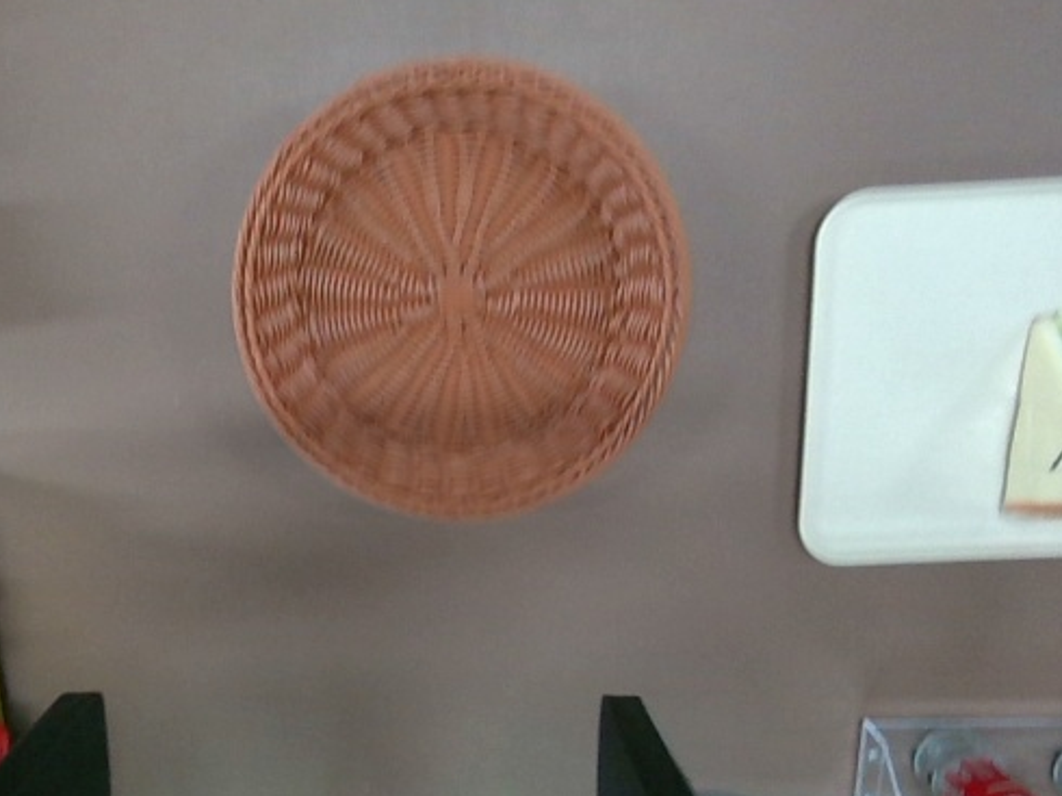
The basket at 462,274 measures 0.288 m across.
